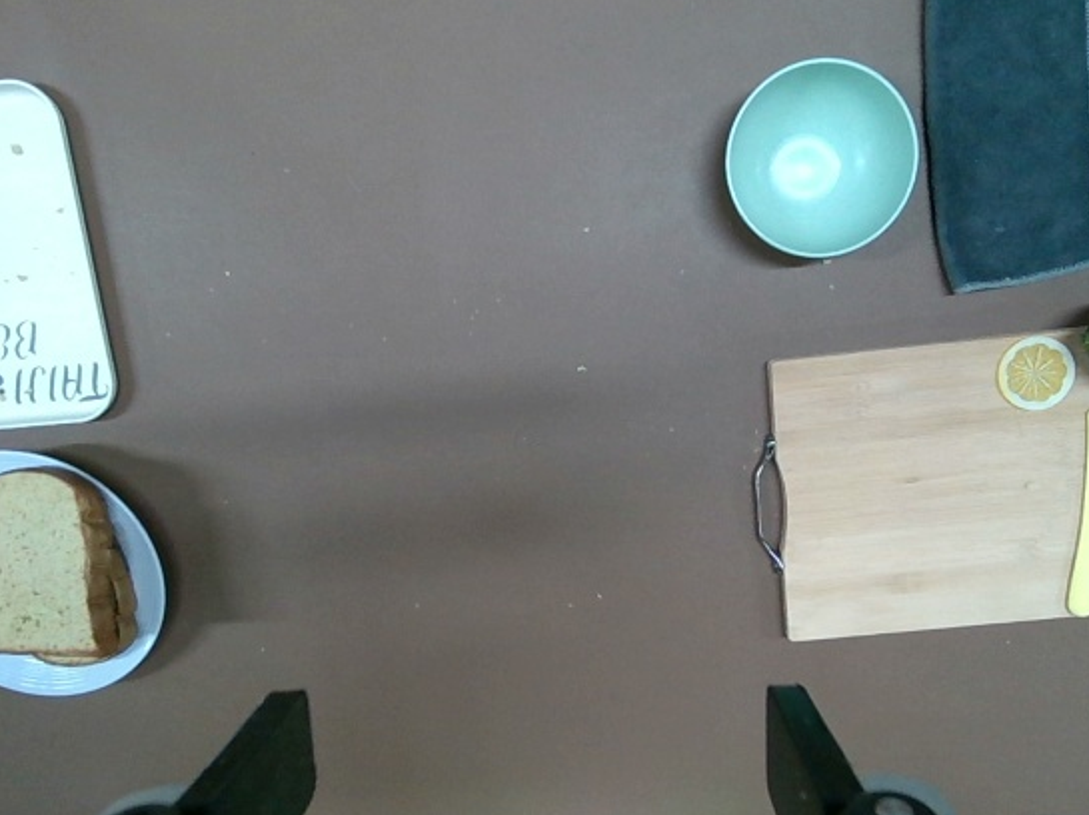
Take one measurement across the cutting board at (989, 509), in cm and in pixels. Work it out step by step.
Actual span ≈ 23.8 cm
Edge pixels: (976, 339), (999, 622)
Apparent span = √((999 − 976)² + (622 − 339)²) = 284 px
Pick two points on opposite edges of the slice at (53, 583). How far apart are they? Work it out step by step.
Actual span ≈ 14.1 cm
Edge pixels: (53, 470), (53, 656)
Apparent span = 656 − 470 = 186 px
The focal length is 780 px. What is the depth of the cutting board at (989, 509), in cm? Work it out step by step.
Depth = focal length × actual span ÷ apparent span = 780 × 23.8 ÷ 284 = 65.4 cm
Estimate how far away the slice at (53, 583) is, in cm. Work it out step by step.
Depth = focal length × actual span ÷ apparent span = 780 × 14.1 ÷ 186 = 59.1 cm
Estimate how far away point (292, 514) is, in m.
0.65
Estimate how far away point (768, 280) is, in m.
0.60
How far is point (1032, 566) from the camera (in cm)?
62.9
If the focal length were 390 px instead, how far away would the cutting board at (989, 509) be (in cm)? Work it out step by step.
Depth = focal length × actual span ÷ apparent span = 390 × 23.8 ÷ 284 = 32.7 cm
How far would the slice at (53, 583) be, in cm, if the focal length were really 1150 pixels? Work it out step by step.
Depth = focal length × actual span ÷ apparent span = 1150 × 14.1 ÷ 186 = 87.2 cm
